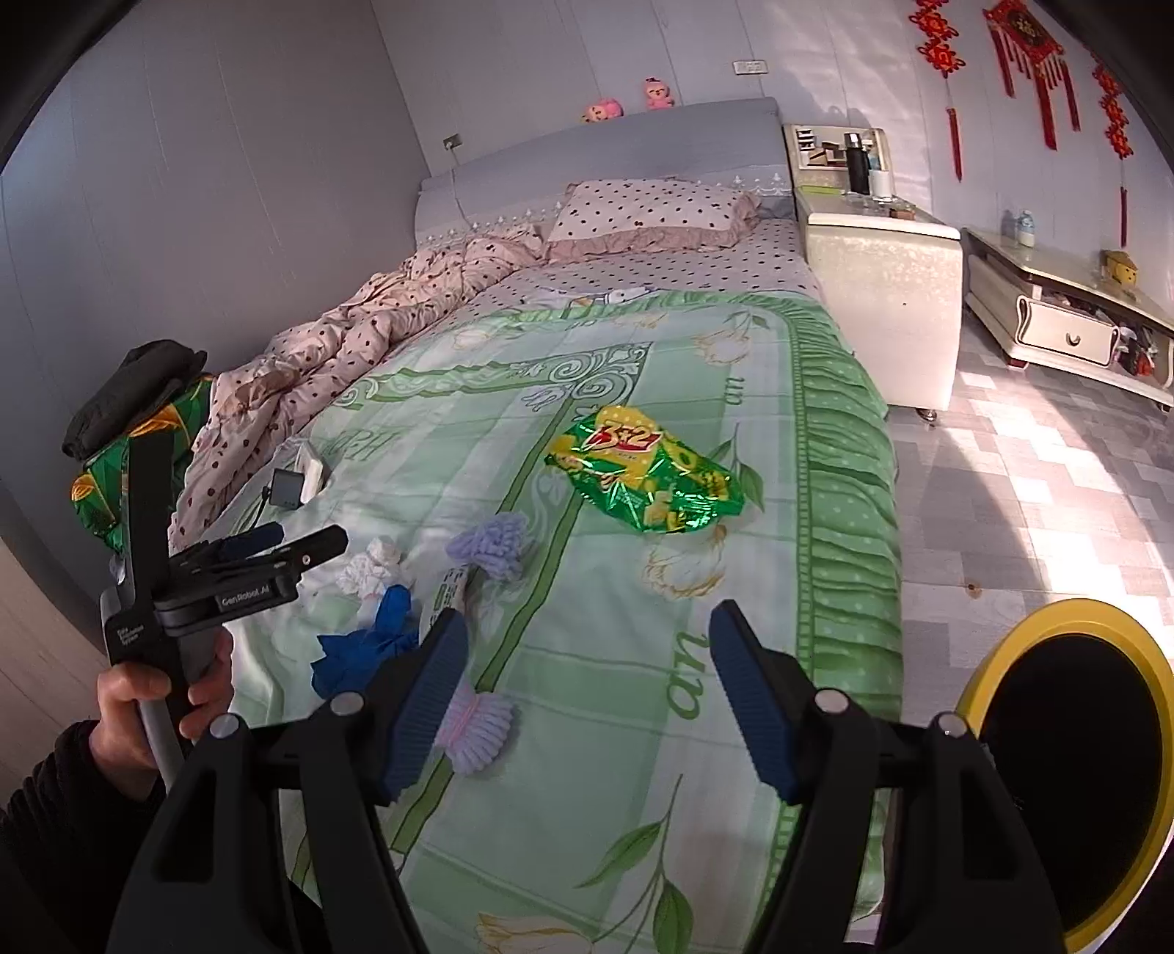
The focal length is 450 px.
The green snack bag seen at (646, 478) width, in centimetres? About 8.7cm
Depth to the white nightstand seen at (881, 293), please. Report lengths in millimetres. About 917mm
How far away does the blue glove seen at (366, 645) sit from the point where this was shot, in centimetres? About 32.8cm
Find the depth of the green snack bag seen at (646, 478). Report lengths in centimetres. About 39.7cm
